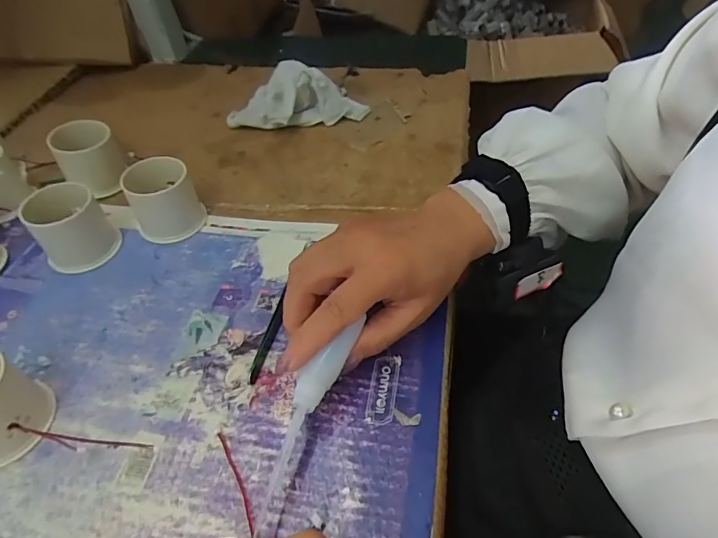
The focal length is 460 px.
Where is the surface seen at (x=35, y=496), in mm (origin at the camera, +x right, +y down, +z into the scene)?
(-177, 125, 250)

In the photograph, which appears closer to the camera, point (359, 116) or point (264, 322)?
point (264, 322)

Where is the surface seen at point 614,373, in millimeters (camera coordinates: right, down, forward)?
(129, 53, 230)

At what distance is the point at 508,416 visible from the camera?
278 mm

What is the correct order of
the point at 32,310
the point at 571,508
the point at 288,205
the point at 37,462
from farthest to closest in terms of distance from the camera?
the point at 288,205 → the point at 32,310 → the point at 37,462 → the point at 571,508

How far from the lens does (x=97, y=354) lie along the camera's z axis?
309 millimetres

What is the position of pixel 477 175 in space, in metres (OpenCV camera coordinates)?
(0.084, -0.066, 0.323)

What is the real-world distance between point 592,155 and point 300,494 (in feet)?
0.971

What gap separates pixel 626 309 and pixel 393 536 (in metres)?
0.166

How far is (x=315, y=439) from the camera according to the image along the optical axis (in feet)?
0.863

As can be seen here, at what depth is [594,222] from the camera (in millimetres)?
345

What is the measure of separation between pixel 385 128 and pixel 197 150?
0.198 m

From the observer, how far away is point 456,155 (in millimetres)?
439

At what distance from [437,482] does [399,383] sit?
60mm

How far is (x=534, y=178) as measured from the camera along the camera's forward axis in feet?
1.059

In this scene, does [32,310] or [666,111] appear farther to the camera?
[32,310]

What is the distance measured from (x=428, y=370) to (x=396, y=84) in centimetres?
38.6

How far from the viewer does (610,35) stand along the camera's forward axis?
121.4cm

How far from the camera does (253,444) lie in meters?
0.263

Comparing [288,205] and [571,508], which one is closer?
[571,508]

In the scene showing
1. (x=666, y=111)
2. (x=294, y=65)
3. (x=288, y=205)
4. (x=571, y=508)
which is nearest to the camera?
(x=571, y=508)

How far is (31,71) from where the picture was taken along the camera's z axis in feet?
1.986

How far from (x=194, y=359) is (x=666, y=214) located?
0.950 ft
